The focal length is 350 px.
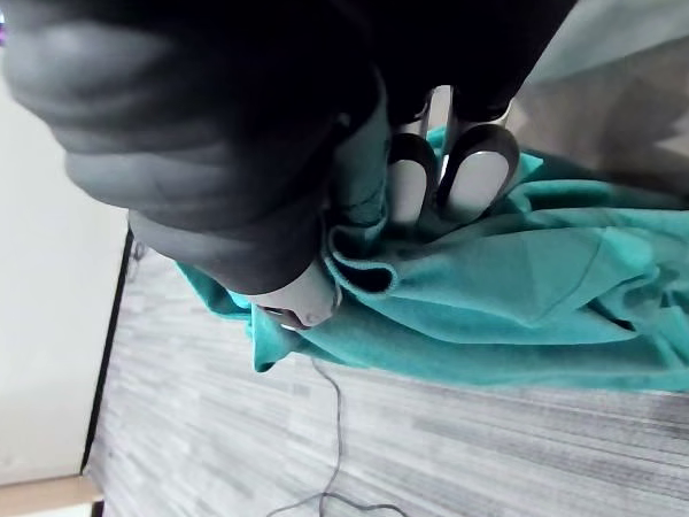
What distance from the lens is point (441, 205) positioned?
0.115m

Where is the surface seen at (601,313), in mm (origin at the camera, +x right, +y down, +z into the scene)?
(94, 20, 127)

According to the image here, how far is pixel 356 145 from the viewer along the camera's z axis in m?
0.066

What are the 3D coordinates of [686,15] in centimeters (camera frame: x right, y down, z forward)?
(12.7, -9.0, 12.8)

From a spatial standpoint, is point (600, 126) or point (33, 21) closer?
point (33, 21)

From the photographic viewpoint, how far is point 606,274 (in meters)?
0.122

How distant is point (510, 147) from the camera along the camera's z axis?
0.323 ft

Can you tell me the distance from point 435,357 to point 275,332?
5.7 cm

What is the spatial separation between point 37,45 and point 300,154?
0.033 metres

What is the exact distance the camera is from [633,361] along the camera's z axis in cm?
14.1

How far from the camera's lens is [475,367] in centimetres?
12.7

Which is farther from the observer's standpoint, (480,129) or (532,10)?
(480,129)

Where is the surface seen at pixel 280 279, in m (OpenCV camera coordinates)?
(-0.015, 0.005, 0.080)

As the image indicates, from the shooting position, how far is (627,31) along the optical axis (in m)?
0.166

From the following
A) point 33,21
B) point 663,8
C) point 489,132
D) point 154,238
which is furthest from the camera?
point 663,8

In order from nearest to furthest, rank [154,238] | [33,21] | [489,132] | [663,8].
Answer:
1. [33,21]
2. [154,238]
3. [489,132]
4. [663,8]

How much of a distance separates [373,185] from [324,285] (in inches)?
1.20

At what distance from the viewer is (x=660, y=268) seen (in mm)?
140

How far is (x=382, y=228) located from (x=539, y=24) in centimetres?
5.5

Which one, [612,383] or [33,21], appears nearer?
[33,21]

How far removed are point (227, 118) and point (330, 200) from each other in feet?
0.122

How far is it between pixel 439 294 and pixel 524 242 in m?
0.040

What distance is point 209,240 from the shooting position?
0.063m
